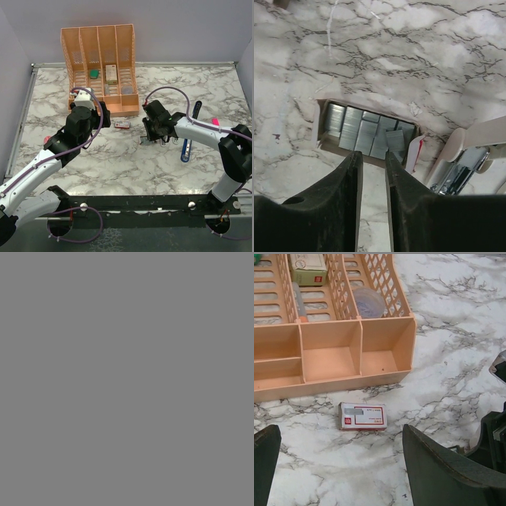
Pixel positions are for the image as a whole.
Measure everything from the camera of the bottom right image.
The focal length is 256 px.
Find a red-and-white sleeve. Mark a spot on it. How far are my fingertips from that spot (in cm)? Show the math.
Where the fingertips would meet: pixel (340, 430), depth: about 14.9 cm
Red-and-white sleeve: pixel (363, 416), depth: about 36.7 cm
Forward = object depth - fingertip depth = 36.7 - 14.9 = 21.8 cm
Right of the fingertips: about 2.2 cm
Down from the fingertips: about 0.7 cm
Straight-line distance = sqrt(forward^2 + right^2 + down^2) = sqrt(21.8^2 + 2.2^2 + 0.7^2) = 21.9 cm
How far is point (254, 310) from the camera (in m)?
0.403
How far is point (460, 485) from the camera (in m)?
0.071
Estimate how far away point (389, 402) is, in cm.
40.3
